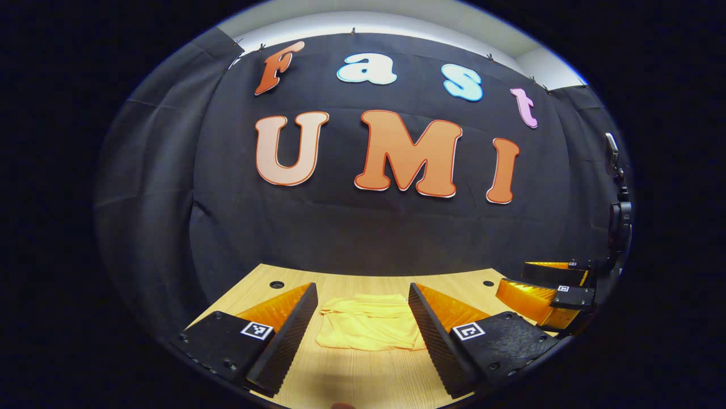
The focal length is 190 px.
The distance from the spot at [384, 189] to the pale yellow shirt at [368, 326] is 18.6 in.
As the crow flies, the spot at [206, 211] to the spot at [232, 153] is 12.6 in.
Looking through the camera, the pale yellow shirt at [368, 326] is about 15.6 in away.
